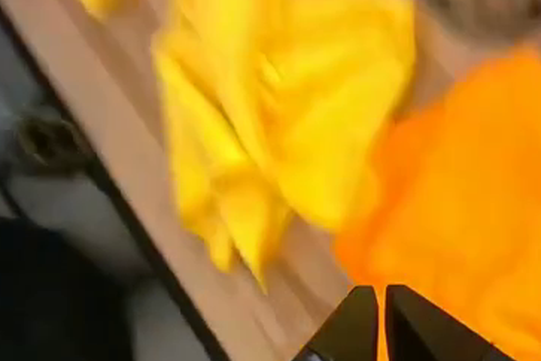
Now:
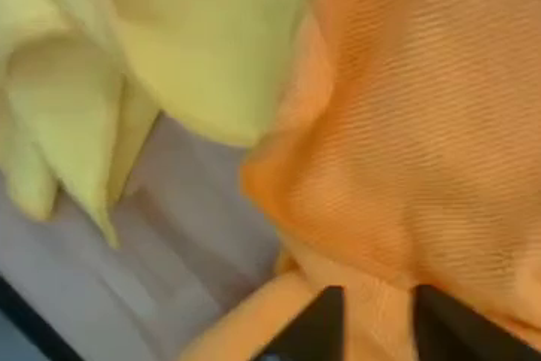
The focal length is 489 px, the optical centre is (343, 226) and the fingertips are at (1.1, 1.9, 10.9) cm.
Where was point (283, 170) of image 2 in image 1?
[357, 245]
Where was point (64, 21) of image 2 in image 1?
[248, 163]
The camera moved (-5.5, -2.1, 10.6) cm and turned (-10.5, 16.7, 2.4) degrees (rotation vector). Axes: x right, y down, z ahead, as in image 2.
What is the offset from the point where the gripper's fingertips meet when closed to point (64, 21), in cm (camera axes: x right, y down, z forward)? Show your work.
Match in image 1: (248, 163)
Lens distortion: small
Without the rotation = (248, 163) rotated by (10.5, -16.7, -2.4) degrees = (72, 63)
Shift in y = 63 - 21 = 42 px
Pixels from centre = 63 - 226 = -163 px
Depth = (focal length · move down - pixels from centre · move ahead) / shift = (489 · (-2.1) - (-163) · 10.6) / 42 = (-1026.9 - (-1727.8)) / 42 = 700.9 / 42 = 16.7 cm
Right of the camera ≈ -9.7 cm
Down from the camera ≈ -7.1 cm
From the fingertips = (right, down, depth) - fingertips = (-9.7, -7.1, 16.7) - (1.1, 1.9, 10.9) = (-10.8, -9.0, 5.8) cm
Is that point where the fingertips would close? no
